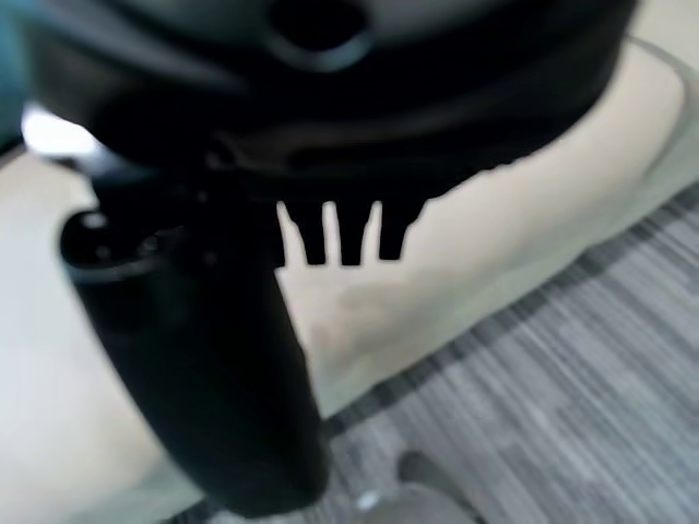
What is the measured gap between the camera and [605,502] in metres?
0.465

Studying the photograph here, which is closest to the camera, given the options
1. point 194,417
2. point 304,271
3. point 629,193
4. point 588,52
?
point 588,52

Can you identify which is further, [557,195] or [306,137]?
[557,195]

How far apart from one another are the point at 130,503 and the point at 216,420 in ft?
1.002

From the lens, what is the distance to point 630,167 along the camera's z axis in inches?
12.87

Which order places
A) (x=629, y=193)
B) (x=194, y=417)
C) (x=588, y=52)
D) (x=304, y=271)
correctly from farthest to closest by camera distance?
(x=629, y=193) → (x=304, y=271) → (x=194, y=417) → (x=588, y=52)

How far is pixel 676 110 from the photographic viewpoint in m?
0.307

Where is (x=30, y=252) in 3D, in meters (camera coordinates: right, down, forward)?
(-0.313, -0.021, 0.324)

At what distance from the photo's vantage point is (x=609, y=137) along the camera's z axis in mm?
278

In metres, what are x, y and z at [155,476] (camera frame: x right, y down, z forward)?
(-0.158, 0.166, 0.271)

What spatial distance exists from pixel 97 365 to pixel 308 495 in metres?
0.235

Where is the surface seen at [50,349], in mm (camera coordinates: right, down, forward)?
(-238, 61, 264)

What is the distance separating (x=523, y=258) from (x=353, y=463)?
0.432 metres

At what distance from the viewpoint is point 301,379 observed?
3.47 inches

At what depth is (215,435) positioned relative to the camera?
7.6 centimetres

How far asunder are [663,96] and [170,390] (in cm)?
42.1

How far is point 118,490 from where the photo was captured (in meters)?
0.258

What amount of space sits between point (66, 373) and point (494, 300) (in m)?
0.466

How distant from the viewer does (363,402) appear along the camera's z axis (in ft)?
1.960

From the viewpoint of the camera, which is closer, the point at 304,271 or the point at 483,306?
the point at 304,271

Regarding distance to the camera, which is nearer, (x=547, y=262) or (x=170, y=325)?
(x=170, y=325)

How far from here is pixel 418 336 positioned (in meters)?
0.386

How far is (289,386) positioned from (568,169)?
303mm
